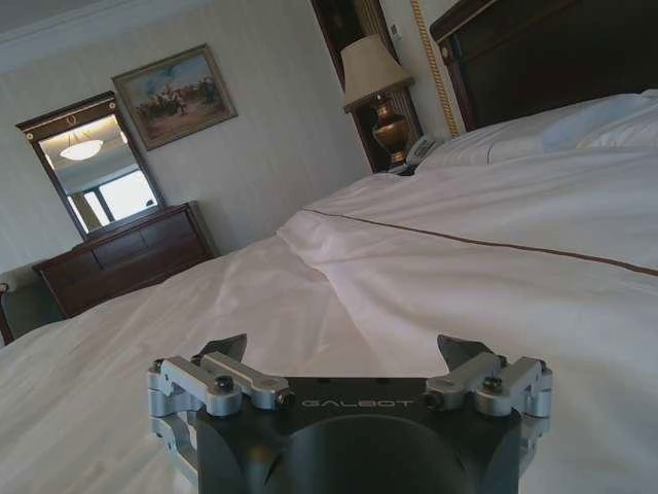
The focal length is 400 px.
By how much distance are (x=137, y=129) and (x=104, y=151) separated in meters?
0.315

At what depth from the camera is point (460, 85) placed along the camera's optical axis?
1.813m

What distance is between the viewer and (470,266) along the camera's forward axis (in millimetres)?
379

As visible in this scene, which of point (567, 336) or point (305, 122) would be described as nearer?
point (567, 336)

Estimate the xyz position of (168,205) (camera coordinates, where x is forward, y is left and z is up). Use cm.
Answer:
(337.1, 130.4, 38.6)

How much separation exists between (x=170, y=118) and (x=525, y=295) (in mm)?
3471

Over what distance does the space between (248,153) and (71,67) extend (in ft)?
4.817

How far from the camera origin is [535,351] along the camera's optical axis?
10.36 inches

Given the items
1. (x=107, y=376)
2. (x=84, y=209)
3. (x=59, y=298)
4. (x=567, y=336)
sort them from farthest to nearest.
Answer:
(x=84, y=209), (x=59, y=298), (x=107, y=376), (x=567, y=336)

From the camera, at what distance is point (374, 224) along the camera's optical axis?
69.6 centimetres

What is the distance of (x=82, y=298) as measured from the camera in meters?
2.924

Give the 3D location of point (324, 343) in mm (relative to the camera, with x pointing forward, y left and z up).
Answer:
(540, -1, -123)

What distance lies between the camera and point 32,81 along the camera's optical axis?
3.032 metres

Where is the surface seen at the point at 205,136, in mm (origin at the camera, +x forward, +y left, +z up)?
(3348, 987, 958)

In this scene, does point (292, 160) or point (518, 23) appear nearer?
point (518, 23)

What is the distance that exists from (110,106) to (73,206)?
0.845 metres

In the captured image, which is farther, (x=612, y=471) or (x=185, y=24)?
(x=185, y=24)

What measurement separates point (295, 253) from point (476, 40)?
4.078 feet

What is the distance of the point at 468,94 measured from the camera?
1.803 meters

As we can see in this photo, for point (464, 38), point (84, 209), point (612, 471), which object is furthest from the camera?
point (84, 209)

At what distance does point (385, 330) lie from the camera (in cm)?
41.9

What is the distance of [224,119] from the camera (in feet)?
10.999

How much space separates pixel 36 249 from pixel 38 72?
1362mm
